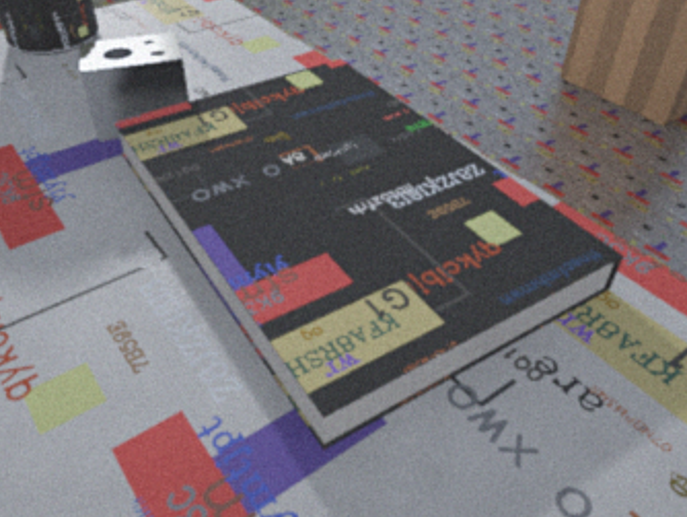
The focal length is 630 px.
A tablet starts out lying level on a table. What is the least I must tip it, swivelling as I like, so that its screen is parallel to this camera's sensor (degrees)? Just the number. 47
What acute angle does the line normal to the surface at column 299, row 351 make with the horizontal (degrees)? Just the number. 90
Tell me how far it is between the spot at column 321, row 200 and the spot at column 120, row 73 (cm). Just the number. 16
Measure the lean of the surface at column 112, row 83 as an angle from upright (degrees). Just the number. 0
